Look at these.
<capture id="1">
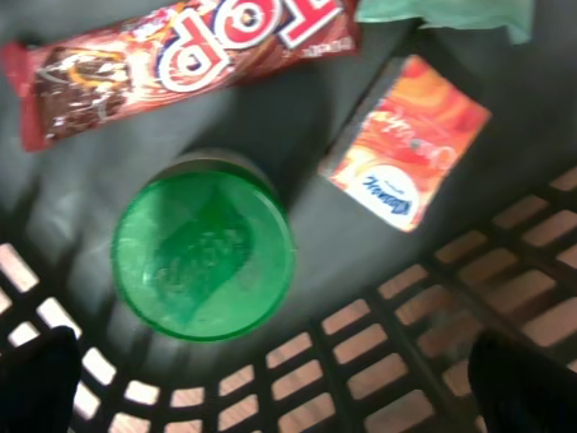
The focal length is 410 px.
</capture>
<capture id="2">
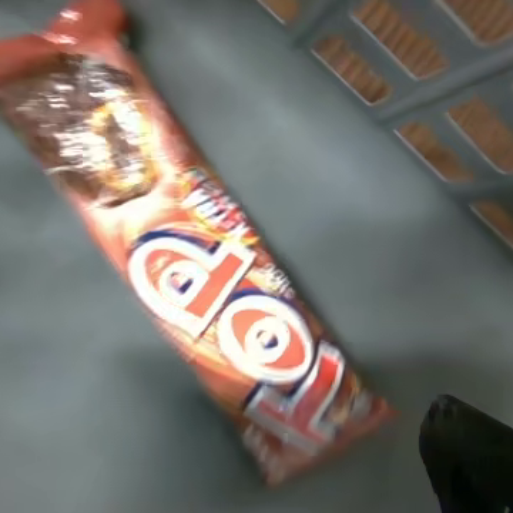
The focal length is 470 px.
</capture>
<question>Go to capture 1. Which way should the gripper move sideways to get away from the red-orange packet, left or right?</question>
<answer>Left</answer>
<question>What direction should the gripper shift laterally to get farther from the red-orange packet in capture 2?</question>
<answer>Right</answer>
